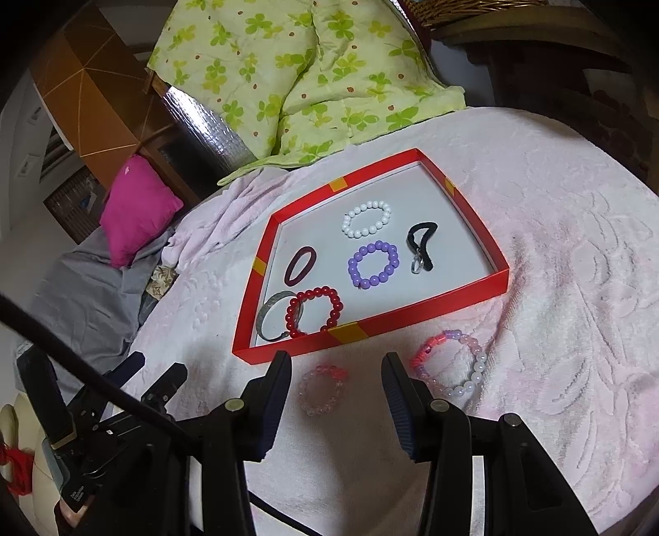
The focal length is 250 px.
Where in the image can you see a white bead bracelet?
[367,219]

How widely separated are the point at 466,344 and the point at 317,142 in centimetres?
70.0

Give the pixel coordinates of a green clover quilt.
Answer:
(301, 70)

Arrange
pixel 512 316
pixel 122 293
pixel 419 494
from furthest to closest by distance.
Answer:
pixel 122 293, pixel 512 316, pixel 419 494

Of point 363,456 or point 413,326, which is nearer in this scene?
point 363,456

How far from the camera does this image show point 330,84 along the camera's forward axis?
0.61 metres

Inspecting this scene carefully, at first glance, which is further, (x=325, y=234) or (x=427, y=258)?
(x=325, y=234)

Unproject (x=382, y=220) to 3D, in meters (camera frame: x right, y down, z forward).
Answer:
(0.056, -0.082, 0.284)

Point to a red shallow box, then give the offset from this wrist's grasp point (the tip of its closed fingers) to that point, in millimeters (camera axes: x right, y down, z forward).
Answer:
[420,316], offset (67, -17, 61)

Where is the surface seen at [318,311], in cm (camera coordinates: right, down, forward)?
(-1.5, 2.1, 25.7)

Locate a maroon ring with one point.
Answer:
[299,265]

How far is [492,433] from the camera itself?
0.06 metres

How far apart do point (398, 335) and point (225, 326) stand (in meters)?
0.26

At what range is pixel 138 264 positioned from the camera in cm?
67.5

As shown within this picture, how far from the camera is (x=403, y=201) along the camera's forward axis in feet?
0.99

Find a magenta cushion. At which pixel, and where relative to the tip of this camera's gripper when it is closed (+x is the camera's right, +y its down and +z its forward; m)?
(138, 208), offset (-0.705, -0.331, 0.546)

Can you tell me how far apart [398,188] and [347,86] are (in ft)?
1.82

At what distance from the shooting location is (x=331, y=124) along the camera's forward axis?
654 mm

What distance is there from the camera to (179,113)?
74.7 cm

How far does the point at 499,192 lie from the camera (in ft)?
0.79

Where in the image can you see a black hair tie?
[421,246]

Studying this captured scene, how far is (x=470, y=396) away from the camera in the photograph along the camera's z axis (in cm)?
14.3

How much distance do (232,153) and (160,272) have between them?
61.6cm
